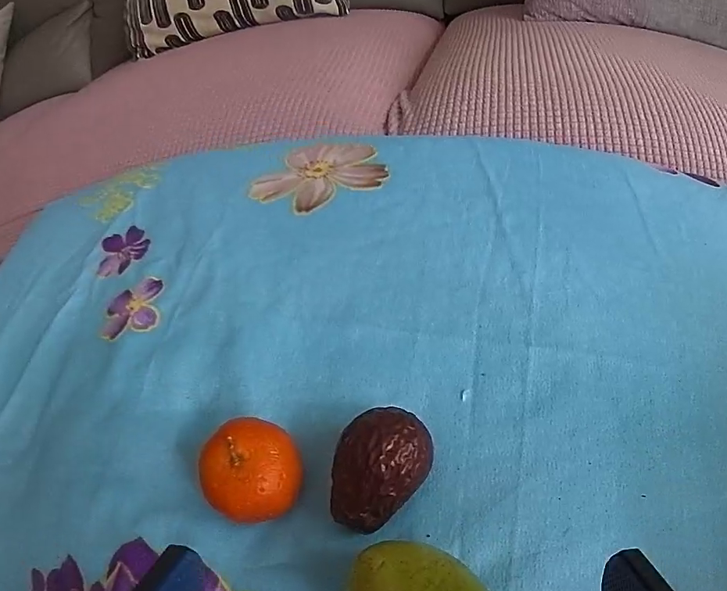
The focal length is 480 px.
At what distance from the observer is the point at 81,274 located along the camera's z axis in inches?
11.19

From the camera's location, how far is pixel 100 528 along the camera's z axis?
164 mm

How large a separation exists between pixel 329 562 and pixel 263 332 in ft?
0.365

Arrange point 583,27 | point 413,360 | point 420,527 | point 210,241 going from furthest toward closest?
point 583,27, point 210,241, point 413,360, point 420,527

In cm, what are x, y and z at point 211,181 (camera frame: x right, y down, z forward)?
(-10.6, -8.4, 32.3)

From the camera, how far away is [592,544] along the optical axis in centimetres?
13.3

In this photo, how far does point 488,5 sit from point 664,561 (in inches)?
33.87

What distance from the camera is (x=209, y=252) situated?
26.9 centimetres

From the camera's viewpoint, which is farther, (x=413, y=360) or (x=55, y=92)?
(x=55, y=92)

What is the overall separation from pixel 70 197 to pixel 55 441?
271 mm

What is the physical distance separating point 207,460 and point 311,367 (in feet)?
0.210

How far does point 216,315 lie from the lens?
234 mm

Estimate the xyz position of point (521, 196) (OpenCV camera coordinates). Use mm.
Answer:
(89, -60, 263)

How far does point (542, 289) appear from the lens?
21.5cm

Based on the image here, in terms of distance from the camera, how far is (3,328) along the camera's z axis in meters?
0.265

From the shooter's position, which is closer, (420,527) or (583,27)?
(420,527)

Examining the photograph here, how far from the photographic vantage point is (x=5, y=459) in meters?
0.194
